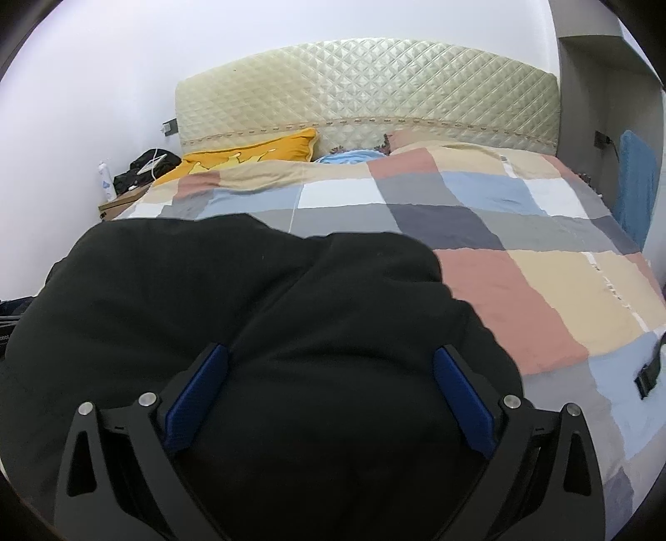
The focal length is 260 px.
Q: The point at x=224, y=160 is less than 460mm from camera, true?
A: No
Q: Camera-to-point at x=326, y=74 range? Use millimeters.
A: 713
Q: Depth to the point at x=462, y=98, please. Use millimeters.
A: 659
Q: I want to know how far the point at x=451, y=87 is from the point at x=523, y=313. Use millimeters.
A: 833
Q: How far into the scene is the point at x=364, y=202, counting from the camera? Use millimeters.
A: 509
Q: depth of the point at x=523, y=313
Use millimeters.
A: 244
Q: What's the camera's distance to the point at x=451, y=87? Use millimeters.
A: 646
